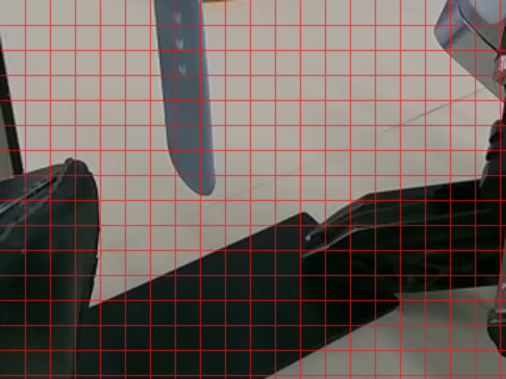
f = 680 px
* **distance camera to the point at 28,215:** 7 cm
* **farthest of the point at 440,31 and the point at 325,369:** The point at 325,369
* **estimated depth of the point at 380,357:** 23 cm
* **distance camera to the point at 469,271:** 22 cm
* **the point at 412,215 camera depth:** 23 cm
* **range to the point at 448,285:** 23 cm
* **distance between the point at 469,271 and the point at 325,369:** 6 cm
